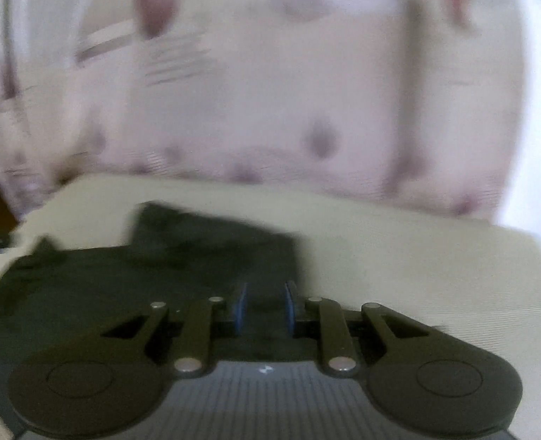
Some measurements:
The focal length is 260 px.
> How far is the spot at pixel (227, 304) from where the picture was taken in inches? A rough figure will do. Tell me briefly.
In camera coordinates, the spot at pixel (227, 304) has a depth of 4in.
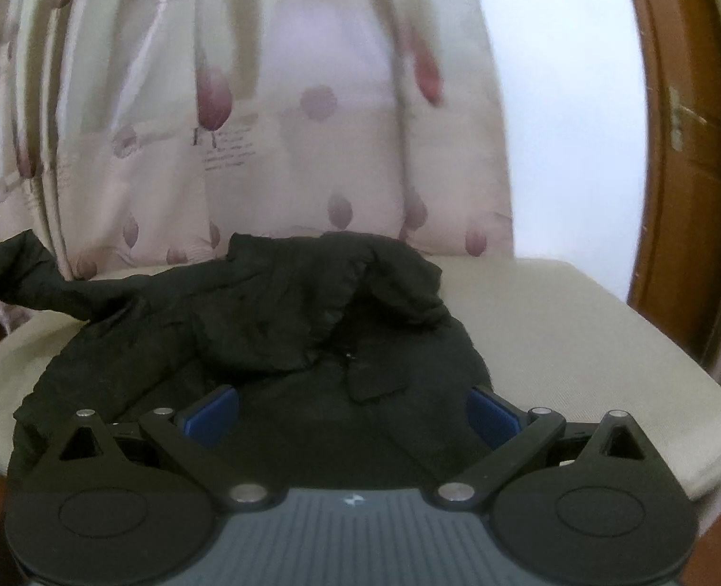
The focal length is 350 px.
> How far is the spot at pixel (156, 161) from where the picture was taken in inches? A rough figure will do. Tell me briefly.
In camera coordinates, the spot at pixel (156, 161) has a depth of 26in.
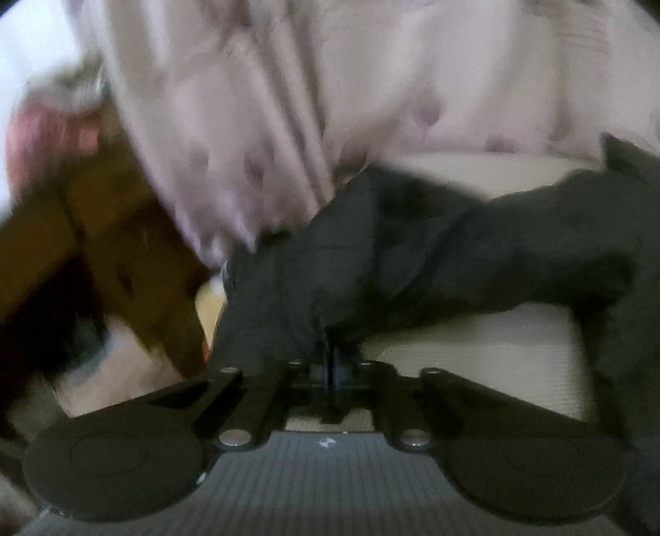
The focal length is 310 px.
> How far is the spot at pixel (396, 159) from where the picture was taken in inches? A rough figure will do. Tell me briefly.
In camera coordinates, the spot at pixel (396, 159) has a depth of 19in.
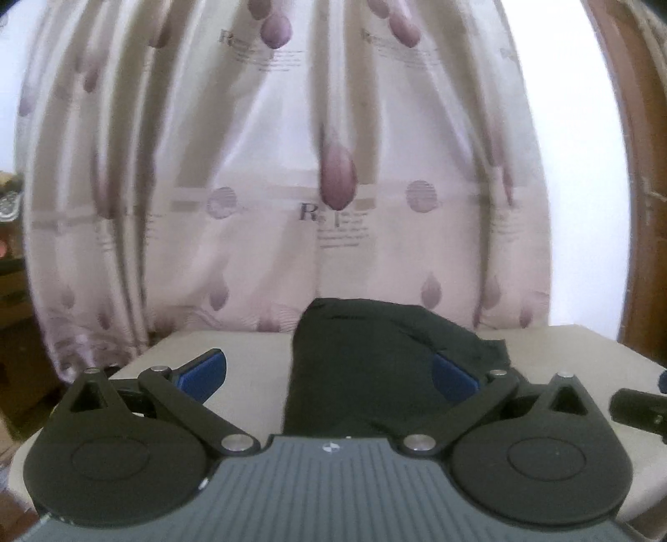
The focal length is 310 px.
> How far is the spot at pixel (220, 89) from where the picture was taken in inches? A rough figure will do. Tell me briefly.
In camera coordinates, the spot at pixel (220, 89) has a depth of 24in.
